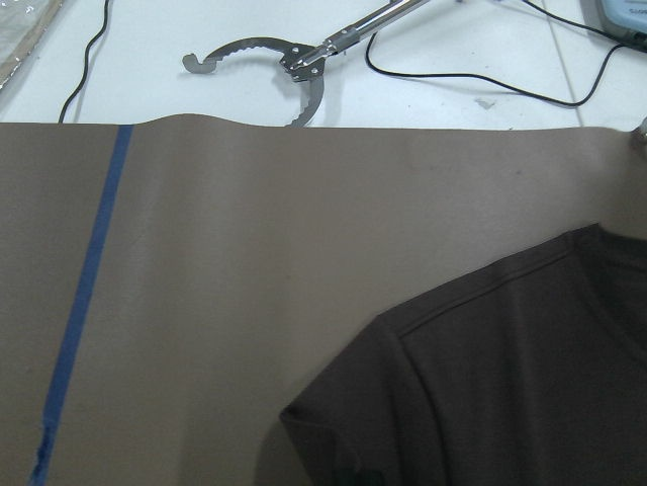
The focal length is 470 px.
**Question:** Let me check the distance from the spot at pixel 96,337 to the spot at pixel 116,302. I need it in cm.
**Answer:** about 2.3 centimeters

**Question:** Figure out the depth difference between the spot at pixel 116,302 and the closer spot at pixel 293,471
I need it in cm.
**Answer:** about 3.8 centimeters

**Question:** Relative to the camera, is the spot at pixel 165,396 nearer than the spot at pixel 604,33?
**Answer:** yep

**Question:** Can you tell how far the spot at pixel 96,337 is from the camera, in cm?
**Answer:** about 26.8 centimeters

